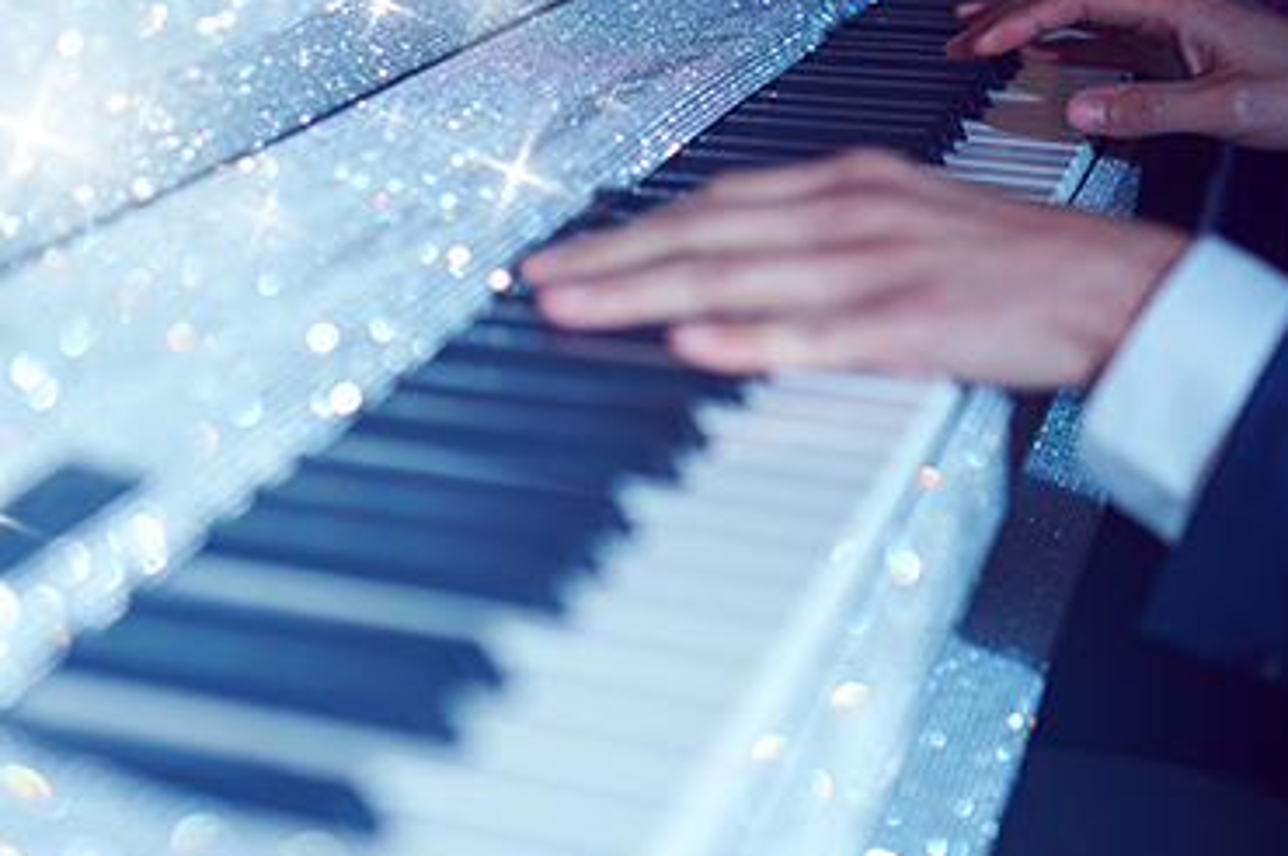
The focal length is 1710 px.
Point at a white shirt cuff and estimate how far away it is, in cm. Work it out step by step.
Location: (1185, 381)
Endpoints: (1122, 509), (1247, 255)
Span in pixels = √((1247 − 1122)² + (509 − 255)²) = 283 px
True span ≈ 9.5 cm
Distance = focal length × true span / span in pixels = 1710 × 9.5 / 283 = 57.4 cm
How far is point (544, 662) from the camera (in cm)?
47.6
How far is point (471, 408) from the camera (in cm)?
55.6
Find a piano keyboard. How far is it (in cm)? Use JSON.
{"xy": [569, 551], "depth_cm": 50.6}
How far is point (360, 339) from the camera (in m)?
0.587
